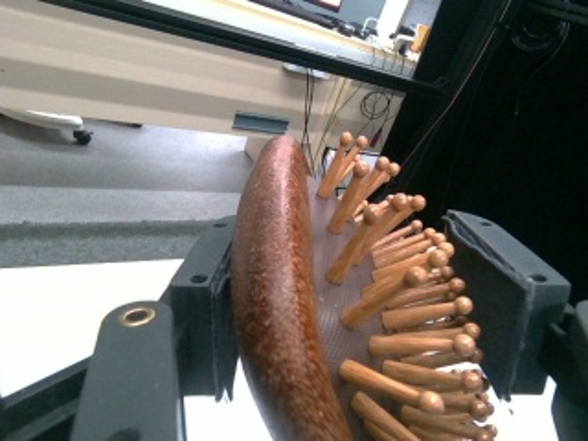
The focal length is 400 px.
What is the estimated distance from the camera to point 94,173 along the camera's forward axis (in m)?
1.507

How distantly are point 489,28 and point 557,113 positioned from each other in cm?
32.6

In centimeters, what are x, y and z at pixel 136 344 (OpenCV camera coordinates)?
(-2.4, 1.9, 6.2)

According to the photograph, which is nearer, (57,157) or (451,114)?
(451,114)

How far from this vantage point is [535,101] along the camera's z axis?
122.1 cm

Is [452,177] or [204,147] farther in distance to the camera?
[204,147]

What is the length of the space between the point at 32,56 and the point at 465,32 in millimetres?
1214

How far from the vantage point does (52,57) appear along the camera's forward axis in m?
1.062

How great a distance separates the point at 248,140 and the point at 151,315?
2.036 metres

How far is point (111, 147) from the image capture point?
1.692 meters

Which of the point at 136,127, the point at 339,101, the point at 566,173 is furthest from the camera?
the point at 136,127

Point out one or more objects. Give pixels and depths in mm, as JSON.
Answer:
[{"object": "hairbrush", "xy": [278, 304], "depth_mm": 64}]

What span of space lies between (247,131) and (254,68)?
8.99 inches

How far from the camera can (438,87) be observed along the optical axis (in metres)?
1.243

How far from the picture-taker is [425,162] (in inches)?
52.67

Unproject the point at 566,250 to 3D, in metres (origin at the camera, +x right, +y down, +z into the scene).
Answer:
(0.815, 0.091, 1.159)

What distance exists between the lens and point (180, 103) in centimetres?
128.5

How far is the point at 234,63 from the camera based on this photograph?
4.138 ft
